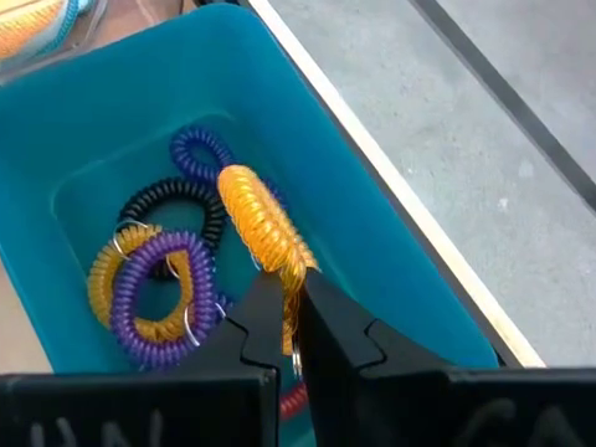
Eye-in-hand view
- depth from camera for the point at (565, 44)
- Approximately 1.547 meters
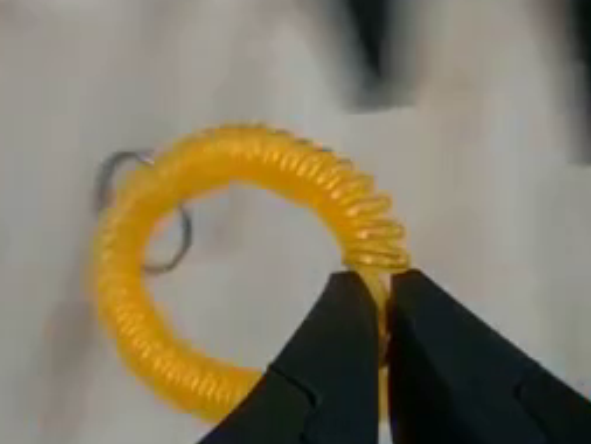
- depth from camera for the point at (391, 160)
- Approximately 0.408 meters
